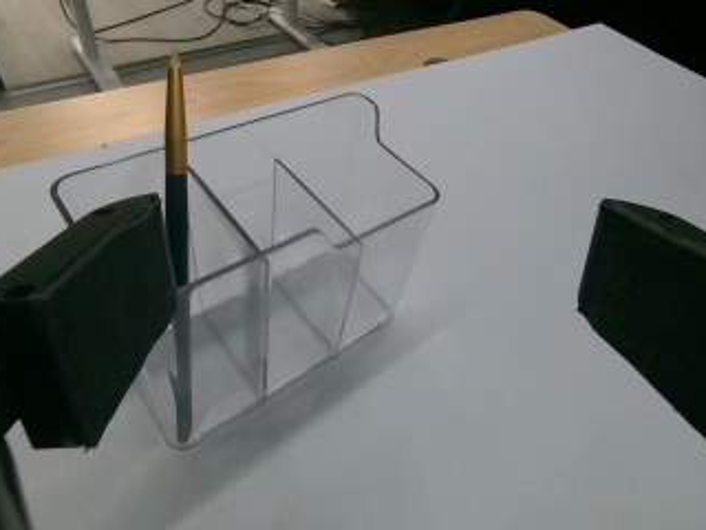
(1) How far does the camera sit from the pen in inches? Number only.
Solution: 6.4
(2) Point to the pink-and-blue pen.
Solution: No pink-and-blue pen in view
